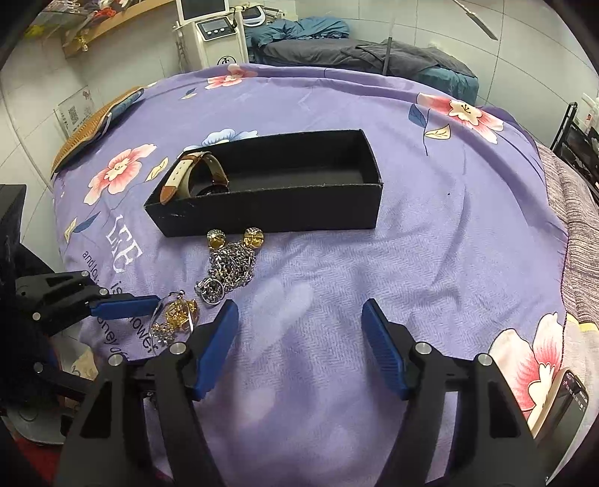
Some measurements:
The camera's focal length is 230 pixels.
the gold pendant located at (180, 311) to the purple flowered bedspread located at (431, 244) dist (inches): 7.4
the tan-strap watch located at (187, 176) distance to camera (inches): 6.7
Euclidean distance the black box located at (281, 217) to the tan-strap watch located at (187, 176) (inches): 3.5
